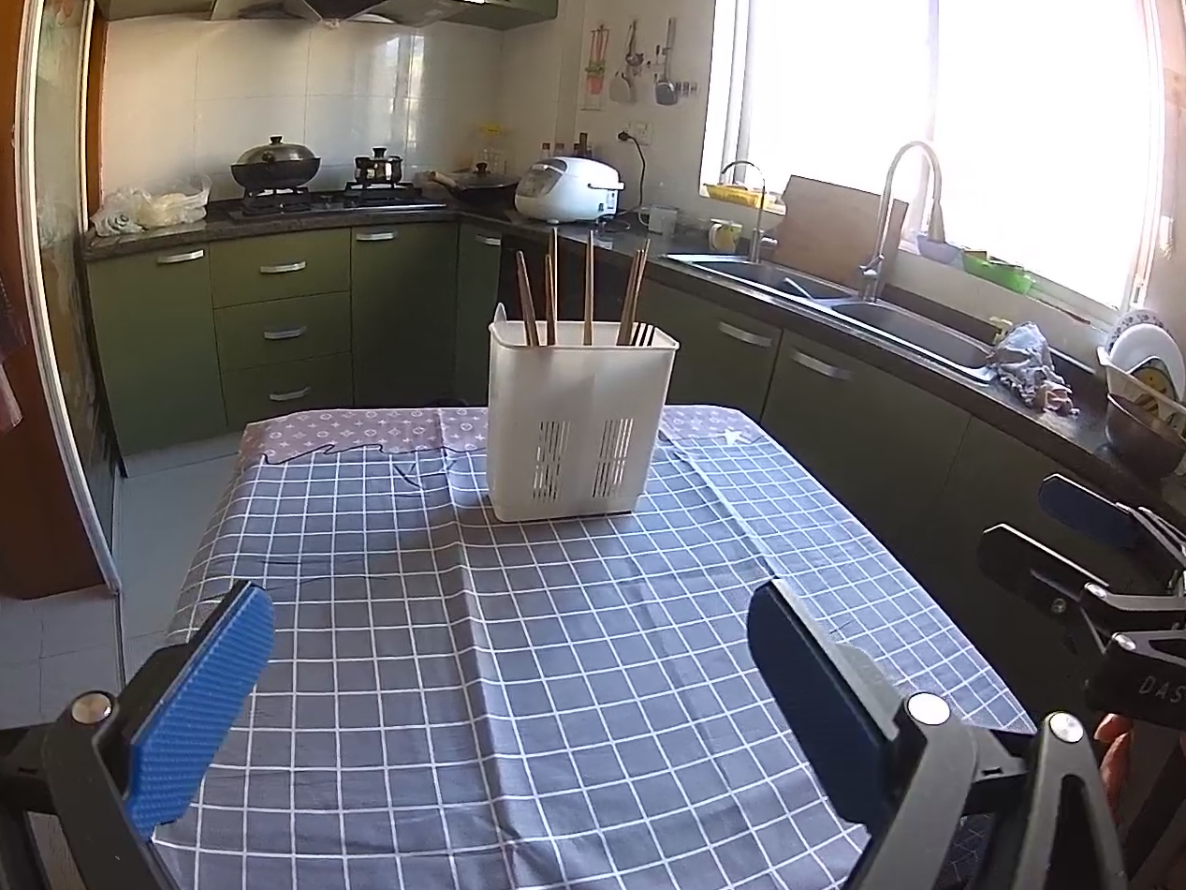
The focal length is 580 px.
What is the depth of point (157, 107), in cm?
159.6
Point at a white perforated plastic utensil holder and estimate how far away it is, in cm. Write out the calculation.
Location: (573, 417)
Opposite edges: (488, 418), (658, 422)
Size in the image = √((658 − 488)² + (422 − 418)²) = 170 px
Actual size ≈ 13.9 cm
Distance from the camera = focal length × actual size / size in the image = 580 × 13.9 / 170 = 47.4 cm
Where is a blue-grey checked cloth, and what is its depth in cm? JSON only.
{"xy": [511, 767], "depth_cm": 27.5}
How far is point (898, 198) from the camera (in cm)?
118.6
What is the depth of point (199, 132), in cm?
173.3
